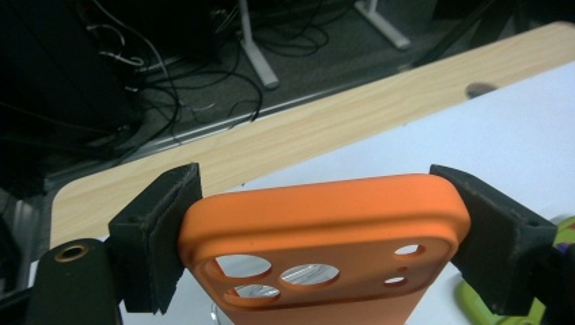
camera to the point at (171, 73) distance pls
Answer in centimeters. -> 150.4 cm
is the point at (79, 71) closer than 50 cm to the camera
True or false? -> false
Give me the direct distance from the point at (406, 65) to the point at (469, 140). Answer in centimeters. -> 129.8 cm
